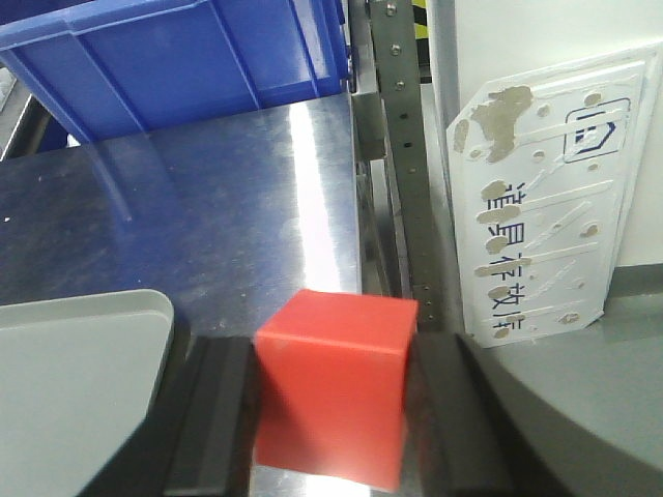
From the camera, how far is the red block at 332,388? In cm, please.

Roughly 11.0 centimetres.

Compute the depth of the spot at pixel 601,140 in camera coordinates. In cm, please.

Roughly 81.0 centimetres.

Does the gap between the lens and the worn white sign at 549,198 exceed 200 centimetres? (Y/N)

N.

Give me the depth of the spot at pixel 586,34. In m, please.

Roughly 0.717 metres.

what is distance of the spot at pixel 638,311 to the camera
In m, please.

Roughly 1.146 metres.

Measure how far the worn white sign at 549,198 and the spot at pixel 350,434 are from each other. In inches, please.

Roughly 33.5 inches.

